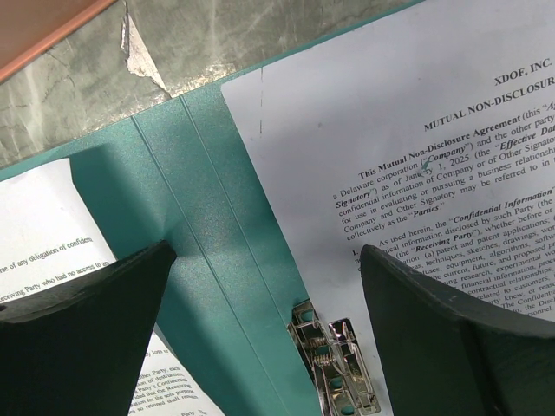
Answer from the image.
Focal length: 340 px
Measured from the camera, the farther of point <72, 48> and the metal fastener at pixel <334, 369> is the metal fastener at pixel <334, 369>.
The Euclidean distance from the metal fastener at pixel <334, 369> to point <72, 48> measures 18.4 cm.
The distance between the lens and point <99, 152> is 13.5 cm.
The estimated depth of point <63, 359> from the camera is 7.7 cm.
